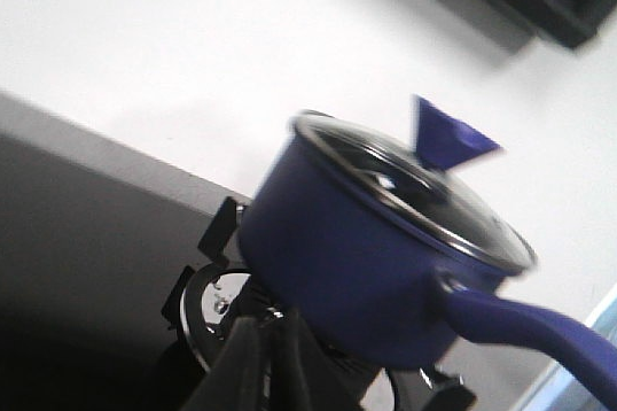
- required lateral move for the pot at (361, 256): right
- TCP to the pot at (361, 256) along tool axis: 0.165 meters
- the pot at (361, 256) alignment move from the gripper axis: right by 0.049 meters, then down by 0.059 meters
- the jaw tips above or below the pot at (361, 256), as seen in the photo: below
